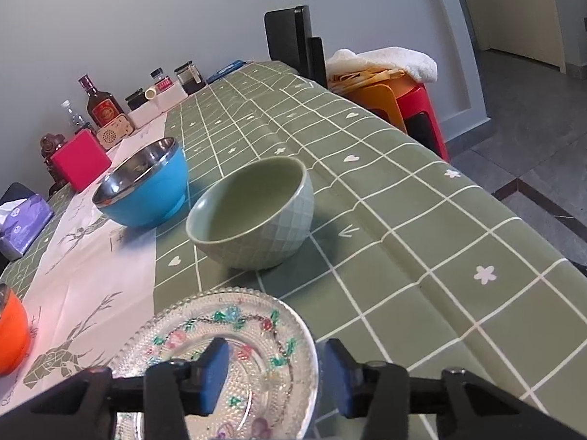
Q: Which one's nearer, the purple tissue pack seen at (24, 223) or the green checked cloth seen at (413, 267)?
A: green checked cloth
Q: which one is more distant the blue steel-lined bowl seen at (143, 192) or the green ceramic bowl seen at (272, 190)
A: blue steel-lined bowl
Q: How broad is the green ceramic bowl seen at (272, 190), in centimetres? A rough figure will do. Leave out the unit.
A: 9
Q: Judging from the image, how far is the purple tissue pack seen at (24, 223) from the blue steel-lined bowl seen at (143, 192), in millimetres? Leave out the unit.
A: 576
